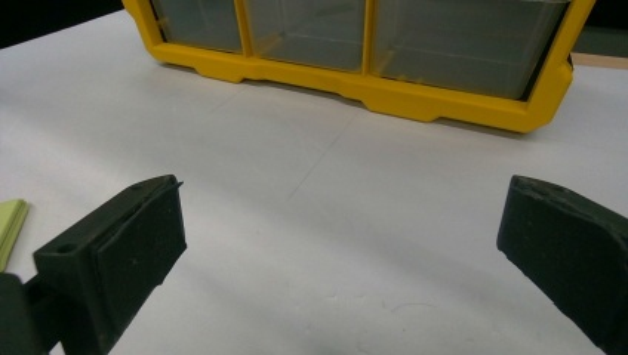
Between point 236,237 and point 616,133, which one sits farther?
point 616,133

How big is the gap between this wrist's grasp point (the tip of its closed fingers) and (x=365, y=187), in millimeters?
100

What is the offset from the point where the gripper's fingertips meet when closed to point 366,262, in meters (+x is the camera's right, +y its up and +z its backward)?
(0.019, -0.038, -0.055)

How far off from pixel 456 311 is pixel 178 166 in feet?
0.647

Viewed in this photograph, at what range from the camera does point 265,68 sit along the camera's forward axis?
30.2 centimetres

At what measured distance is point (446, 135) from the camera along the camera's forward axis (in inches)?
9.68

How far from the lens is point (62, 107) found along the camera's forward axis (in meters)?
0.307

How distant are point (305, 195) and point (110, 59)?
347 millimetres

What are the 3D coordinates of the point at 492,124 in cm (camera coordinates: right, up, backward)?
(13.2, 3.8, -23.6)

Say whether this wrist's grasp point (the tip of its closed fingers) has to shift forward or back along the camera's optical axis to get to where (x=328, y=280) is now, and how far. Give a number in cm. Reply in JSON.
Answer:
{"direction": "forward", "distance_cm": 4.8}

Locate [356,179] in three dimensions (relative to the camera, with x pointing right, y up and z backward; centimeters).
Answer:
(2.8, -0.2, -21.4)

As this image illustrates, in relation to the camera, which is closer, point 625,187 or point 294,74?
point 625,187

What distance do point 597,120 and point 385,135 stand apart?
16.4 centimetres

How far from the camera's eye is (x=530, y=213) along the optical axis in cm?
7.9

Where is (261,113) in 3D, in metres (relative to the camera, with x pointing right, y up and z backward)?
(-0.046, 0.056, -0.283)

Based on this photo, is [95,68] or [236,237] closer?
[236,237]

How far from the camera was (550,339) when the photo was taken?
0.135 metres

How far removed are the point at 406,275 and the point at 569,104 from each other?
226 millimetres

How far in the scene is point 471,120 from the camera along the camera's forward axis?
24.1 cm

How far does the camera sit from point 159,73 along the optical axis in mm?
356

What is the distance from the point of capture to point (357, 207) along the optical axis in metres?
0.195

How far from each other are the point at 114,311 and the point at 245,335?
9.2cm

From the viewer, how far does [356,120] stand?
0.878ft

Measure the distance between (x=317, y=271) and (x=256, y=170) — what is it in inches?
3.57

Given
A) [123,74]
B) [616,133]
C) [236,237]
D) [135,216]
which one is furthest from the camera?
[123,74]

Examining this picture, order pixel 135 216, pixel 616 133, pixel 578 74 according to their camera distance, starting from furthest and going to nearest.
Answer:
pixel 578 74 > pixel 616 133 > pixel 135 216

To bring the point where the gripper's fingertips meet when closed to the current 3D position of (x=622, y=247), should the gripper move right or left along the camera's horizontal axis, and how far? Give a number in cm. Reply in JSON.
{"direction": "right", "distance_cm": 4.9}
